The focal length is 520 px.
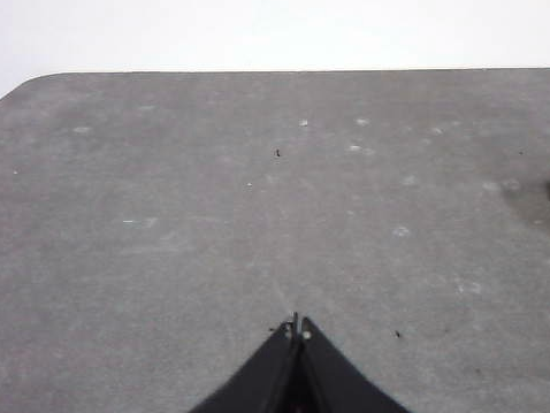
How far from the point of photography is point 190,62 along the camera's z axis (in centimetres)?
73.5

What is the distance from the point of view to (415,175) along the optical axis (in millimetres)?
464

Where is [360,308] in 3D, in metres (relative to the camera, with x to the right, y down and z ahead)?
(0.052, 0.062, 0.312)

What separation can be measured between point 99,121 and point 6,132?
9.3cm

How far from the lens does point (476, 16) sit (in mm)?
699

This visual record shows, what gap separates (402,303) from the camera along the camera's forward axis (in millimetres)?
316

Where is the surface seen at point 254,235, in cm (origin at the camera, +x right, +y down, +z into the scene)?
(-1.5, 2.1, 38.6)

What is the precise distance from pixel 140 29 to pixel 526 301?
0.60m

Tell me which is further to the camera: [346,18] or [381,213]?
[346,18]

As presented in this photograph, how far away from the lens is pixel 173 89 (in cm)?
68.5

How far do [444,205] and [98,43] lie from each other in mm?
529

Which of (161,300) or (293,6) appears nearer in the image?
(161,300)

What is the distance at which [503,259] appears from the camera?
0.35m

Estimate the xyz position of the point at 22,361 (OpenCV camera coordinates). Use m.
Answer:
(-0.135, 0.083, 0.284)

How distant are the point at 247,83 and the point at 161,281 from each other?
0.42 metres

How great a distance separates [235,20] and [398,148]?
32.1 cm

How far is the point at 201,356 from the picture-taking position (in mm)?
283

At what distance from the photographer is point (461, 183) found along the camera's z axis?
1.473ft

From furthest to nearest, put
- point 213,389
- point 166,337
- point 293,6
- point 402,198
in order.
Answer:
point 293,6, point 402,198, point 166,337, point 213,389

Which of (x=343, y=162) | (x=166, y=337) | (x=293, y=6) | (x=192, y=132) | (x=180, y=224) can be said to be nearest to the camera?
(x=166, y=337)

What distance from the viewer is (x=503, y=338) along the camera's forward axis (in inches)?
11.30

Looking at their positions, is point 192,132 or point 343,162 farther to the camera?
point 192,132

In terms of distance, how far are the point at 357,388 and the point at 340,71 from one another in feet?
2.25
